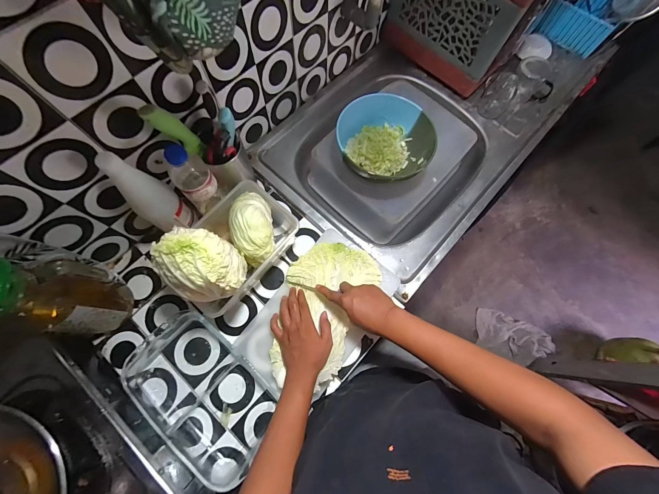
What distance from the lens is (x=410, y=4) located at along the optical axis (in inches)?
26.42

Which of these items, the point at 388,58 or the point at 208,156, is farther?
the point at 388,58

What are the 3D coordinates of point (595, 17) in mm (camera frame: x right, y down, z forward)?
(666, -575, 721)

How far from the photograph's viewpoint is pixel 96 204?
484 mm

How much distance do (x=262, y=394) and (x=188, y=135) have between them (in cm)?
47.5

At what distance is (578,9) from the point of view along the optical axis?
726mm

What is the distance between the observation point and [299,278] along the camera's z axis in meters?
0.60

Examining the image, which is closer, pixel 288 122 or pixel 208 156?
pixel 208 156

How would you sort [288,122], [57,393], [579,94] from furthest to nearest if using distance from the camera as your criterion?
1. [579,94]
2. [288,122]
3. [57,393]

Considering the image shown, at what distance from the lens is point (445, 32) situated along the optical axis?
662mm

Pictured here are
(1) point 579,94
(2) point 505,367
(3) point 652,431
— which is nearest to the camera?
(2) point 505,367

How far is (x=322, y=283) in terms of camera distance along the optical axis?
0.59 metres

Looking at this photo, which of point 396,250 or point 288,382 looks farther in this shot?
point 396,250

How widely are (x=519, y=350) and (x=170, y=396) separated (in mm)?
1399

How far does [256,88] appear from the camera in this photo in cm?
57.7

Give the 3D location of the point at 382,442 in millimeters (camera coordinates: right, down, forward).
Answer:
(53, 198, 292)

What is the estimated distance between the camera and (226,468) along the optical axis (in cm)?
50.0

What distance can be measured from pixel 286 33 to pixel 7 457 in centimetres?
78.0

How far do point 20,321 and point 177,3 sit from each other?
0.54 meters

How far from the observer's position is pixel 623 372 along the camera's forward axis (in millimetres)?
912

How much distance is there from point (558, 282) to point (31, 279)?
6.449 ft

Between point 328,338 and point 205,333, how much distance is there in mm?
242

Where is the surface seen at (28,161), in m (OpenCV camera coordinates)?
(-0.389, -0.110, 0.372)
